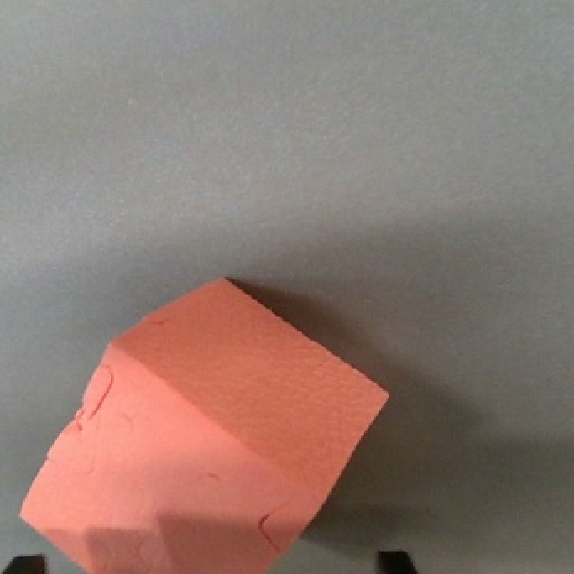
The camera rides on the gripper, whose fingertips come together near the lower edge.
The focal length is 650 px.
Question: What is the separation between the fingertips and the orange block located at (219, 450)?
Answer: About 0.042 metres straight-line.

